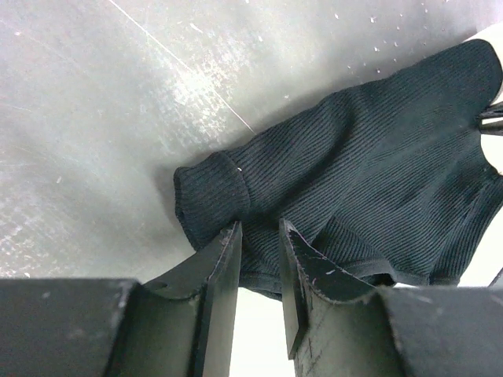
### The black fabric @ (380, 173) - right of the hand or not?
yes

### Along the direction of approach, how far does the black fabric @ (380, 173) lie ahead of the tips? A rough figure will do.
approximately 4 centimetres

